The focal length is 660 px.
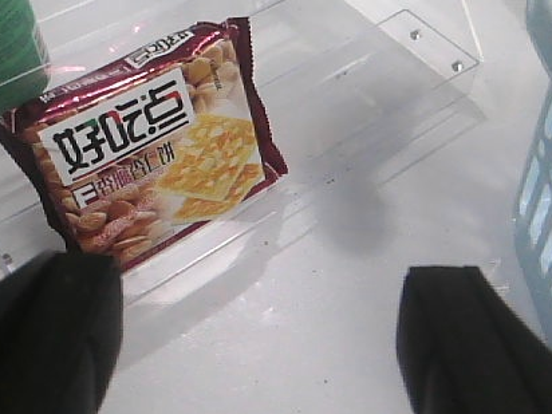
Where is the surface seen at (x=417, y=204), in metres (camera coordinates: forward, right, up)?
(0.444, 0.095, 0.002)

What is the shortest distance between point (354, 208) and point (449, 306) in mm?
344

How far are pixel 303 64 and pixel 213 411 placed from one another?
10.96 inches

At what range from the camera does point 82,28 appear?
1.809ft

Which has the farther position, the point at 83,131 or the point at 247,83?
the point at 247,83

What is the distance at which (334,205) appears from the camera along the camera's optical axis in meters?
0.444

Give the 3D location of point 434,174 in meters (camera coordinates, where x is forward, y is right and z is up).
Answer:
(0.458, 0.110, 0.023)

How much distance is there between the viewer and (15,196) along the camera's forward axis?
0.450 metres

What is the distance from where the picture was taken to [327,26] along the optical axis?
1.804ft

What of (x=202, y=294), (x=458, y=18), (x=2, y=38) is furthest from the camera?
(x=458, y=18)

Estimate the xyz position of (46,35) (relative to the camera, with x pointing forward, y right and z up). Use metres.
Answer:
(0.543, -0.193, 0.144)

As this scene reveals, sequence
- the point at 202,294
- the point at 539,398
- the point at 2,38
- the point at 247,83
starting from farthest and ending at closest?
1. the point at 202,294
2. the point at 247,83
3. the point at 2,38
4. the point at 539,398

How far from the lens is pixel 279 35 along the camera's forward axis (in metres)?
0.544

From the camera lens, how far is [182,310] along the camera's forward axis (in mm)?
403

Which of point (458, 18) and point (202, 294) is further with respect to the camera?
point (458, 18)

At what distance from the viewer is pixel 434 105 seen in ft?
1.625

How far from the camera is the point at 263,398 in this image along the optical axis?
0.372 metres

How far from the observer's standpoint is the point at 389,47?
532mm

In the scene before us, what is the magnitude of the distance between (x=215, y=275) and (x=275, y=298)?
0.041 m

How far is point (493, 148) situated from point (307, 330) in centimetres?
19.4

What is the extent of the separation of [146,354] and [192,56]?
0.172 metres

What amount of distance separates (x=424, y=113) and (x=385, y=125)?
3.2 centimetres

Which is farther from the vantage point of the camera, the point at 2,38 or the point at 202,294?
the point at 202,294
